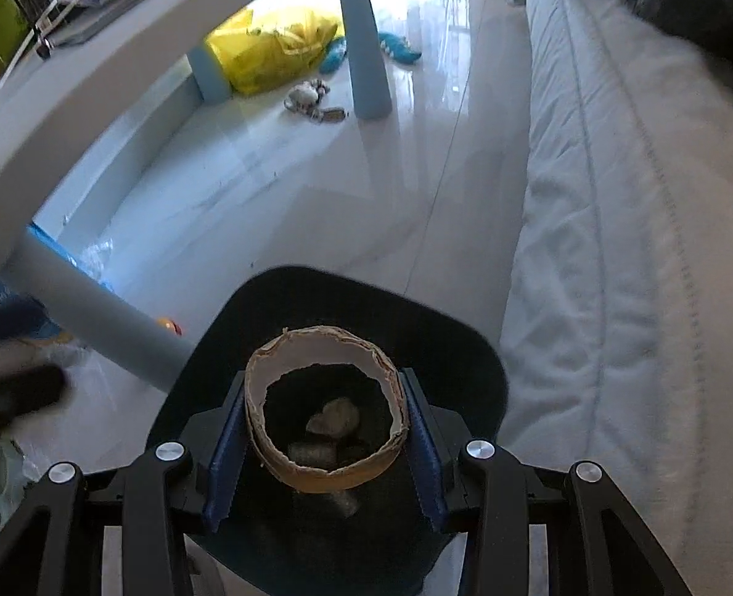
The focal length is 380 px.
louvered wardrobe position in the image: no louvered wardrobe visible
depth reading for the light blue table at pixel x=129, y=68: 0.20 meters
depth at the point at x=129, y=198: 0.76 meters
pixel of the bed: x=634, y=234
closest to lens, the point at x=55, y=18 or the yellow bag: the point at x=55, y=18
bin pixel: x=462, y=358
